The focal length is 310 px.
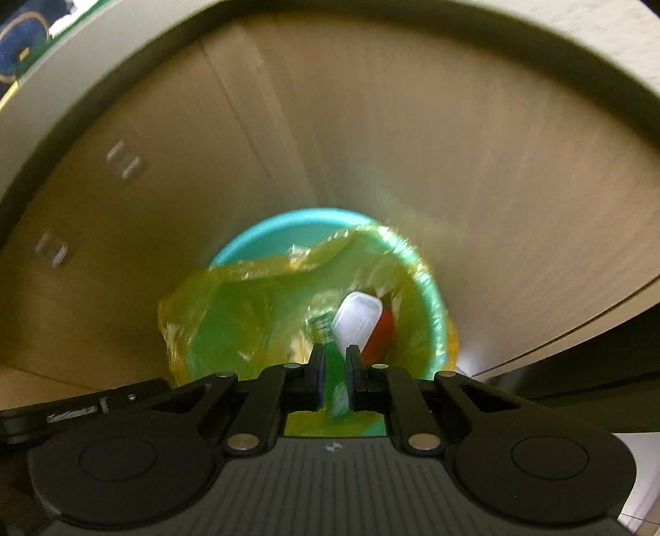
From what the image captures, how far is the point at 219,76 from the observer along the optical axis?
0.232 metres

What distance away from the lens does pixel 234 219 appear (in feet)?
1.224

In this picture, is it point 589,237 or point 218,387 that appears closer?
point 218,387

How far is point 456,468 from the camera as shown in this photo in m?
0.046

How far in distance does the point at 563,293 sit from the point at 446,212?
13.2 cm

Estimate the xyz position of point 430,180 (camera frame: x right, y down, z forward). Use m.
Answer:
(0.085, -0.087, 0.251)

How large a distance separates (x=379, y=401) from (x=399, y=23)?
0.200m

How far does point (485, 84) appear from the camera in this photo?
13.5cm

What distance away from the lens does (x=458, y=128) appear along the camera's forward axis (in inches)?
7.07

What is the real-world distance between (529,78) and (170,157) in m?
0.297

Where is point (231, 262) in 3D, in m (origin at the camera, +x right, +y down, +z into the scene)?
(-0.137, -0.022, 0.395)

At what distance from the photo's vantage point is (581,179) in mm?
131

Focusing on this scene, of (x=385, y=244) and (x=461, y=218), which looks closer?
(x=461, y=218)

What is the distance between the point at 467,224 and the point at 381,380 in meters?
0.212

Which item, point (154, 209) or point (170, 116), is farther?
point (154, 209)

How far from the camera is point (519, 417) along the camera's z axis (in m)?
0.057

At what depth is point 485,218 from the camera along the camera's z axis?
0.232m
